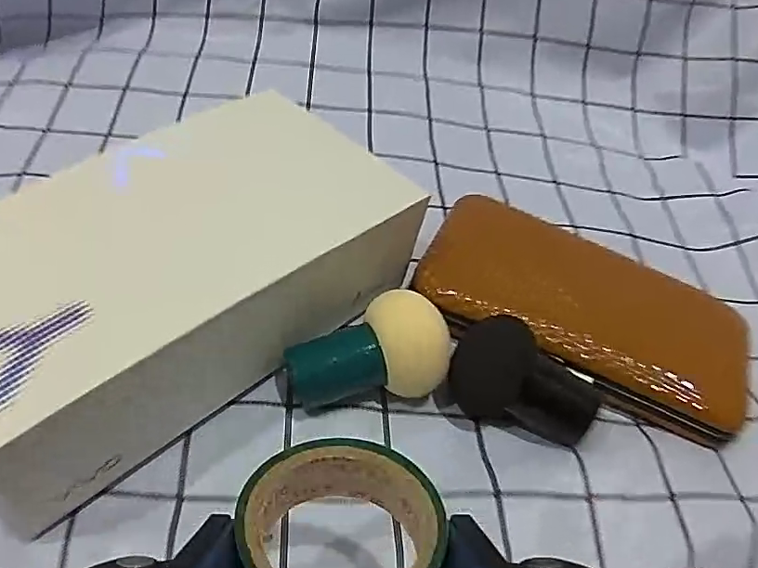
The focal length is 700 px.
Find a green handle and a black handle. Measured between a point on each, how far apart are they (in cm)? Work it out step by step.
Green handle: at (368, 355), depth ≈ 23.2 cm
Black handle: at (516, 379), depth ≈ 23.4 cm
Offset in the image plane ≈ 5.2 cm
Depth offset = 23.4 - 23.2 = 0.2 cm
Total distance = √(offset in the image plane² + depth offset²) = √(5.2² + 0.2²) = 5.2 cm
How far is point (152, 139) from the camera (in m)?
0.241
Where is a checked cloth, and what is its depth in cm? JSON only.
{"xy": [526, 45], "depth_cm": 38.9}
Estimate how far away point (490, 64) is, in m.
0.395
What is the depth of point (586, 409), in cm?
23.1
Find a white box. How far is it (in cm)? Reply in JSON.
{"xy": [154, 295], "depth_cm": 19.6}
